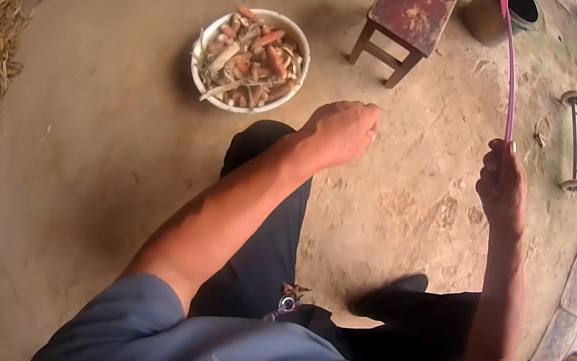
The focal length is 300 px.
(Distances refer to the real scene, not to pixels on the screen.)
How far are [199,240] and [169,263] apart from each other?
0.046 meters

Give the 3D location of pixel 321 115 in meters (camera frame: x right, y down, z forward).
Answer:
(0.045, -0.087, 0.398)

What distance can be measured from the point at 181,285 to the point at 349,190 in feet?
2.200

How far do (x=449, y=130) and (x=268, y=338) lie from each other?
940 mm

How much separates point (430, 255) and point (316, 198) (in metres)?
0.442

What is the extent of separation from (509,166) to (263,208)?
1.239ft

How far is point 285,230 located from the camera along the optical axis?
430 millimetres

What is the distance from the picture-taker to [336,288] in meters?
0.900

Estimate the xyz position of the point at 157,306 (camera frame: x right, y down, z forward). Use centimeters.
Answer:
(-12.7, 12.8, 25.9)

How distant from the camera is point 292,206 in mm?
420

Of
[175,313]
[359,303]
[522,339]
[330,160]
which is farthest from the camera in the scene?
[522,339]

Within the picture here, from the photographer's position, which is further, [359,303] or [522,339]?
[522,339]

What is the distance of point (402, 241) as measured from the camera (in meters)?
0.918

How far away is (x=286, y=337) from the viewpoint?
35.0cm

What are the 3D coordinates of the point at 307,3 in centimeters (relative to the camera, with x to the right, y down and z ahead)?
(7.4, -63.9, 95.5)

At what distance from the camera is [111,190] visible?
872 millimetres

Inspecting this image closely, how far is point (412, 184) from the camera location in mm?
935

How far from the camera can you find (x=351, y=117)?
0.376 metres

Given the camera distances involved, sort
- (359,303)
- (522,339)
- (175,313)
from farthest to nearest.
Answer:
(522,339)
(359,303)
(175,313)

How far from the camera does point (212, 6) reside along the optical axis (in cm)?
93.4

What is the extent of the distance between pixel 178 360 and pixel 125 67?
3.281 ft
